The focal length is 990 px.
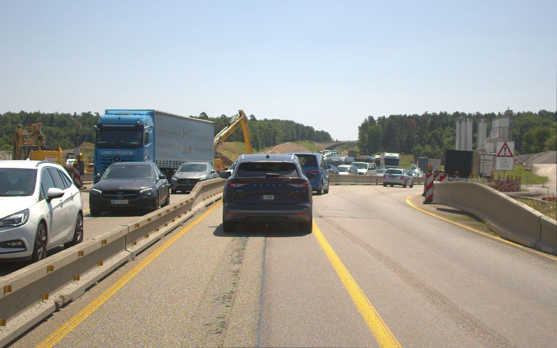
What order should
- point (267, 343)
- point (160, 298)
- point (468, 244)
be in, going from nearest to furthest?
point (267, 343) < point (160, 298) < point (468, 244)

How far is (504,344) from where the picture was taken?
8.27m

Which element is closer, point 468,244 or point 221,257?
point 221,257

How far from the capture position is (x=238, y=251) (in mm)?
16008

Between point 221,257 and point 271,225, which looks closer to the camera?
point 221,257

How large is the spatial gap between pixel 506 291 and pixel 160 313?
4.36 metres

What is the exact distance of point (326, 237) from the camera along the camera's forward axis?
19.2m

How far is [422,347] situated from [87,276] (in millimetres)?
4423

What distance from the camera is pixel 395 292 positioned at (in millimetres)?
11435

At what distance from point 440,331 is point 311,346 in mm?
1409

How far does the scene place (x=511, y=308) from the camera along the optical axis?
10.4 meters

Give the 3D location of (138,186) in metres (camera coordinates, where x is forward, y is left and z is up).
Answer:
(26.63, 3.71, -0.41)

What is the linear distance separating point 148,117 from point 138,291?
37.1 metres

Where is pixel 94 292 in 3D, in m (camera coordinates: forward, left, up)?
(11.21, 2.06, -1.36)

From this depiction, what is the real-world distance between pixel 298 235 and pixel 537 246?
4.53 m

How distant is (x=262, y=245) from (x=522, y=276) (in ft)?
17.1

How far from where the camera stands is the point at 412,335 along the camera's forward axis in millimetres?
8605

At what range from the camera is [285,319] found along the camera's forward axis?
9343 millimetres

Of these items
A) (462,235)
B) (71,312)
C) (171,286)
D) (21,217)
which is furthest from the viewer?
(462,235)

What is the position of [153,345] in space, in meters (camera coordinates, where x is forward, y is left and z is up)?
(8.01, 0.99, -1.40)

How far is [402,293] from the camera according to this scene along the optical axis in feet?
37.4

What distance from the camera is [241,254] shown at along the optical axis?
15.6 meters

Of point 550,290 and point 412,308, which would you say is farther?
point 550,290
